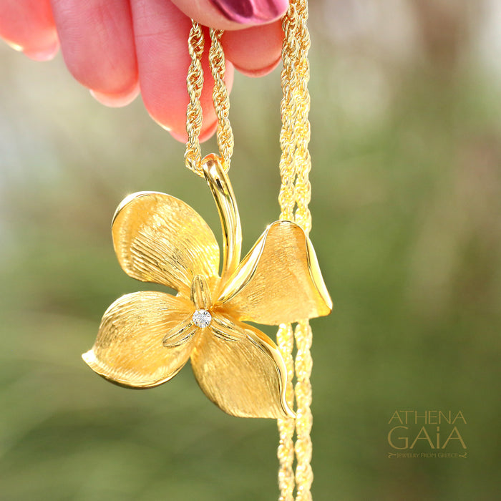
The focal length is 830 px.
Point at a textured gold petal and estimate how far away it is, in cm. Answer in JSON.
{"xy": [278, 279], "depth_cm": 14.8}
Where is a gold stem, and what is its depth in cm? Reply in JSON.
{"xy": [225, 214], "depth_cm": 15.0}
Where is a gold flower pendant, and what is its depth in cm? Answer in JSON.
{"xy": [207, 300], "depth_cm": 15.0}
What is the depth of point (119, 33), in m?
0.166
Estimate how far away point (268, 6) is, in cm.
14.0
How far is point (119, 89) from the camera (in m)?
0.174
